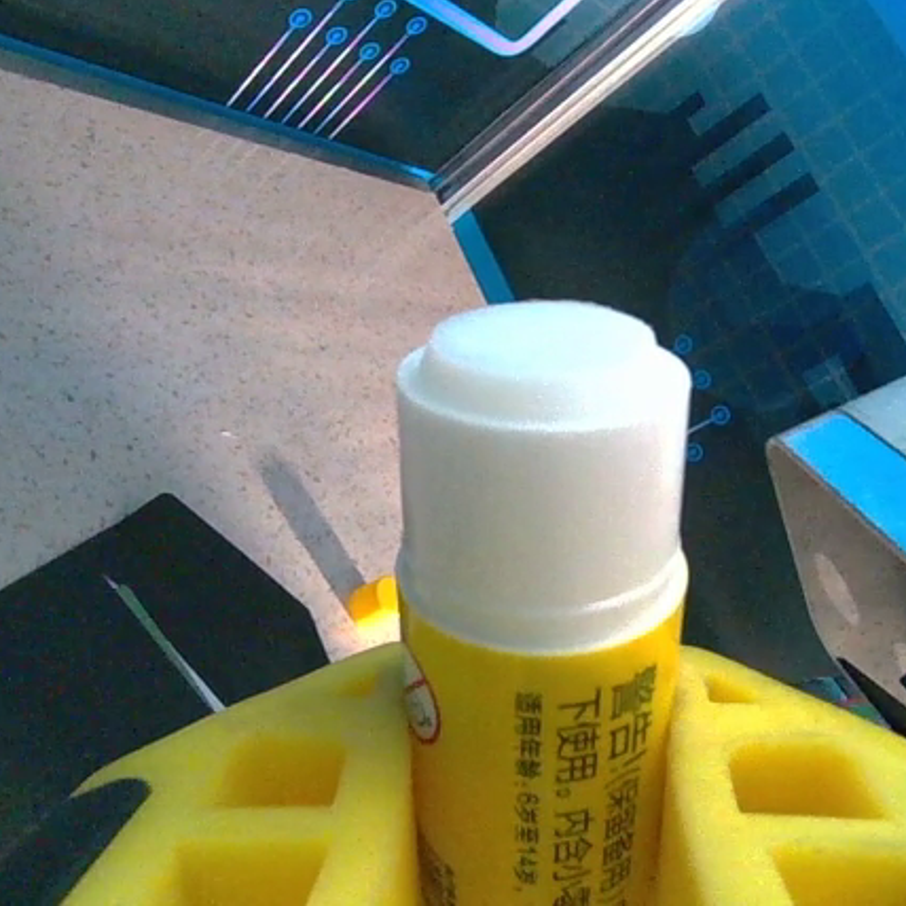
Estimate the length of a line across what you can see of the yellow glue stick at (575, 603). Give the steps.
True size ≈ 2.3 cm
Endpoints: (401, 603), (684, 603)
Apparent size = 684 − 401 = 283 px
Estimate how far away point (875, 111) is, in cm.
67.4
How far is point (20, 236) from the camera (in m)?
0.430
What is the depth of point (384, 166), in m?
0.794
